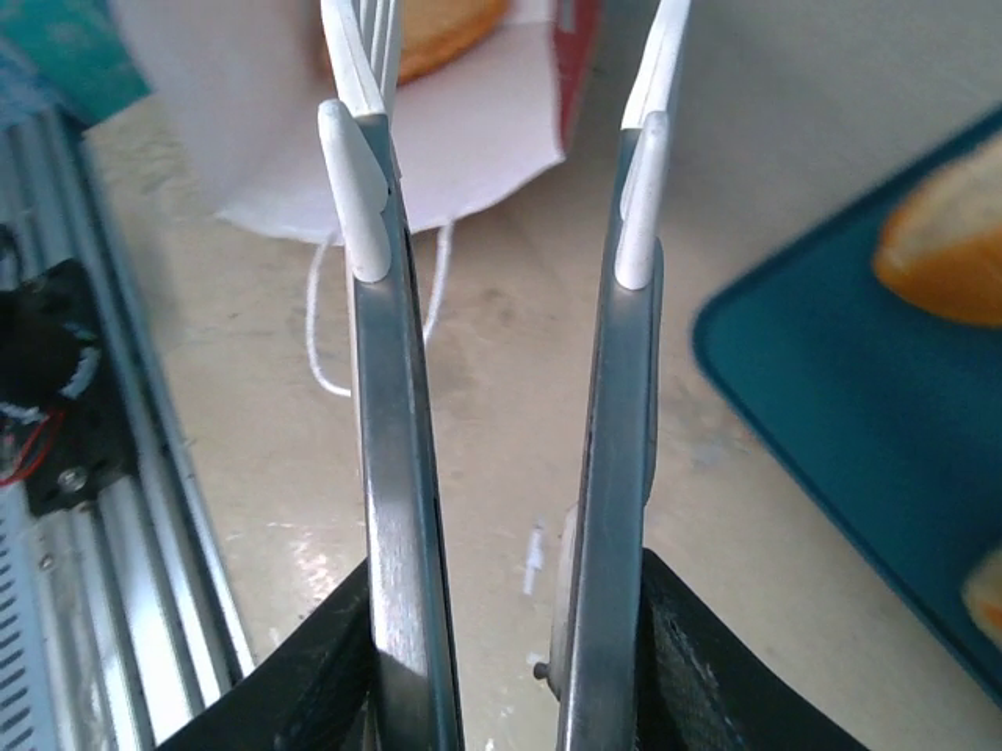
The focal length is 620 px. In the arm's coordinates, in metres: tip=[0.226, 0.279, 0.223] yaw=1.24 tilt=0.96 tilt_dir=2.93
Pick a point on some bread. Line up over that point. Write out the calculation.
Bread: pixel (937, 258)
Spot straight below the gripper: (510, 580)
Offset right in the image ~ 0.177 m
Offset up in the image ~ 0.164 m
Image right, in the arm's axes = (cos(yaw), sin(yaw)) = (cos(1.24), sin(1.24)) = (0.325, 0.946)
Image up, in the arm's axes = (-sin(yaw), cos(yaw)) = (-0.946, 0.325)
Move = offset right * image right + offset up * image up = 0.177 * (0.325, 0.946) + 0.164 * (-0.946, 0.325) = (-0.098, 0.221) m
Goal = tip + move = (0.226, 0.279) + (-0.098, 0.221) = (0.128, 0.500) m
Distance to move = sqrt((-0.098)**2 + 0.221**2) = 0.242 m
Lined up to begin with (within 0.02 m)? 0.242 >= 0.02, so no
